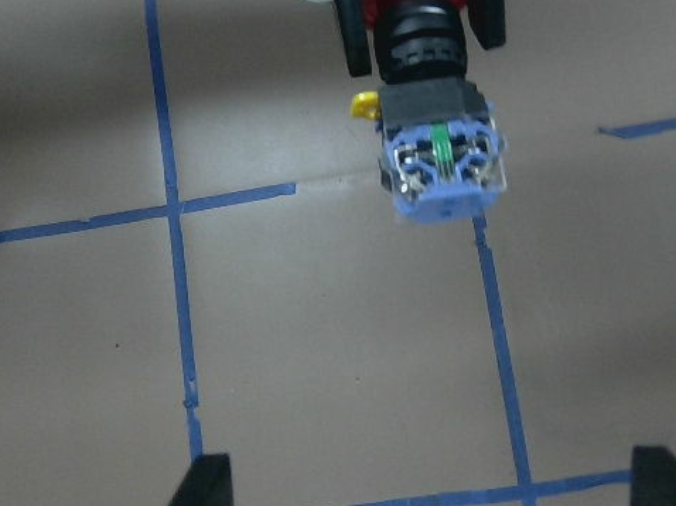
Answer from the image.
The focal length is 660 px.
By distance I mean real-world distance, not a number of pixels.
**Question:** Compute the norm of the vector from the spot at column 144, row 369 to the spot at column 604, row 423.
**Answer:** 0.347 meters

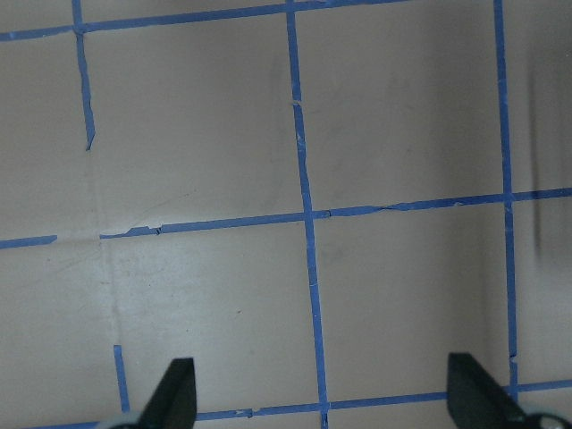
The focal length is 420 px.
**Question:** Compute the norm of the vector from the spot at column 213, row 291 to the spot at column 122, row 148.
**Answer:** 0.200 meters

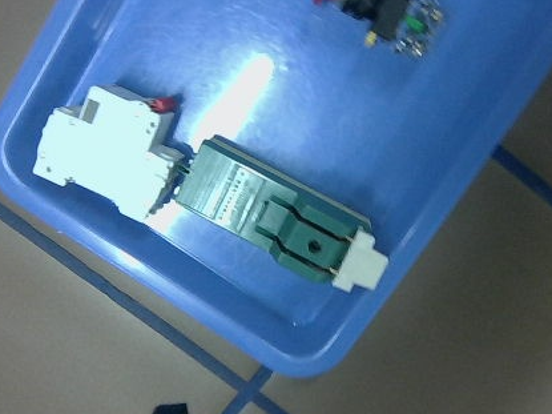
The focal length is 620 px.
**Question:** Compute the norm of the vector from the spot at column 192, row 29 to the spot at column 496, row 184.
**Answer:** 0.224 meters

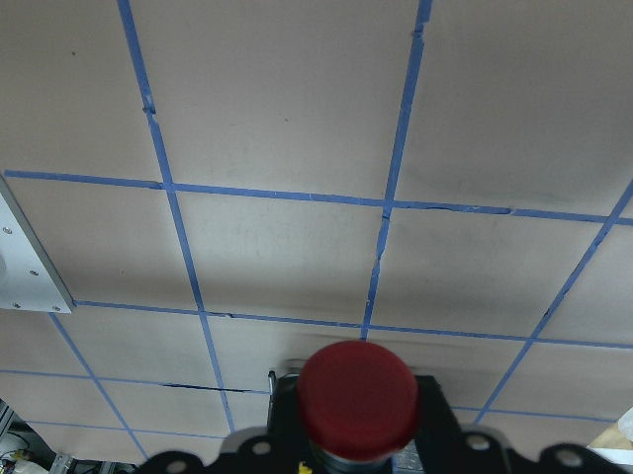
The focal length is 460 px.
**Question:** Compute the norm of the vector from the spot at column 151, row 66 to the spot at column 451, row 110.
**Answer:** 0.269 meters

